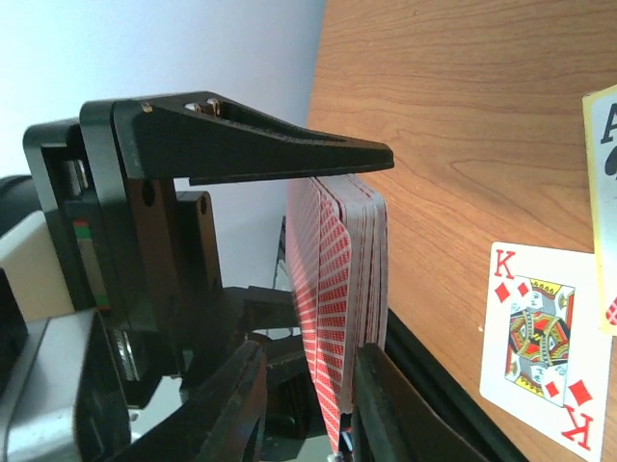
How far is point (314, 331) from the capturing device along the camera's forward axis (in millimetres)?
121

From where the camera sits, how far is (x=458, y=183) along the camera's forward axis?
0.23 metres

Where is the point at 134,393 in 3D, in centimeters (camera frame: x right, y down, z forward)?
(-6.3, 5.9, 13.5)

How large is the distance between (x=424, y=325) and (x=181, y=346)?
0.17 m

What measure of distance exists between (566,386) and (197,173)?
0.18m

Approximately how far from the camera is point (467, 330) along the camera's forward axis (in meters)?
0.23

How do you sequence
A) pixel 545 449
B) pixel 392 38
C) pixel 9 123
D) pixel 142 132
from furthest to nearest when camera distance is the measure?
pixel 9 123, pixel 392 38, pixel 545 449, pixel 142 132

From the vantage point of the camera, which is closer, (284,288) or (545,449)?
(545,449)

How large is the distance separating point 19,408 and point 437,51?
28.1cm

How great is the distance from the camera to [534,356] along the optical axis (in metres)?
0.18

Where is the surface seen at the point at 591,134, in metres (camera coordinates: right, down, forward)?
(0.107, -0.036, 0.142)

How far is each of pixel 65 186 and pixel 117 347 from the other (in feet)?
0.19

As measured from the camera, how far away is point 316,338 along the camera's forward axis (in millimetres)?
119

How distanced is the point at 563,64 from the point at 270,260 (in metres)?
0.48

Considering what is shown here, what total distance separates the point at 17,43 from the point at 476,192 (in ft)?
1.55

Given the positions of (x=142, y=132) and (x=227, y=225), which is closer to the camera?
(x=142, y=132)

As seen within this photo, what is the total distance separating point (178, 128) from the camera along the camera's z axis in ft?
0.32

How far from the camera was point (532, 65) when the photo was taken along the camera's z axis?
188mm

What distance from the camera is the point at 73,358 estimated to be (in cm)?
7.2

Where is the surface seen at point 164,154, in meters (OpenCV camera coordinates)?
(-0.038, -0.020, 0.099)

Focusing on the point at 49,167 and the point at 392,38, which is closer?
the point at 49,167

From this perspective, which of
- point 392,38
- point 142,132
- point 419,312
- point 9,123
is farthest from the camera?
point 9,123

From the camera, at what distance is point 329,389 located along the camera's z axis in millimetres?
104
